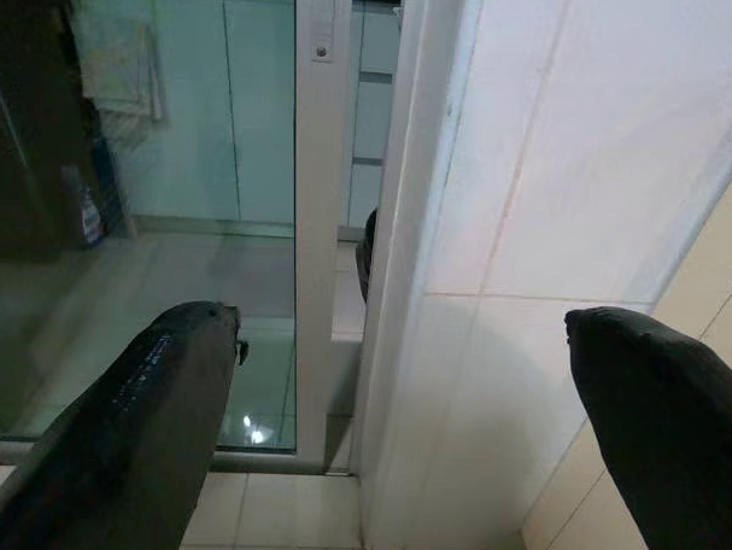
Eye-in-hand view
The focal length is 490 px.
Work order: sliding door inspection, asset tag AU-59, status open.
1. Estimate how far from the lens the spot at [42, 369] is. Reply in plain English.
The spot at [42, 369] is at a depth of 882 mm.
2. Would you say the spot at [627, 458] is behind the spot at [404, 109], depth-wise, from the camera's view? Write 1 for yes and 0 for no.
0
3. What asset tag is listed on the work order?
The asset tag listed is AU-59.
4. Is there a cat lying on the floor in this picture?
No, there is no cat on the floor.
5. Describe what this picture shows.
Two dark gripper fingers reach in from the bottom corners, with a pale-framed glass door on the left, pale cabinets behind it, and a white tiled wall on the right.
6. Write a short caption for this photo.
A gripper's two dark fingers in front of a glass door and a white tiled wall.
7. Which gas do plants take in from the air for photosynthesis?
Plants take in carbon dioxide for photosynthesis.
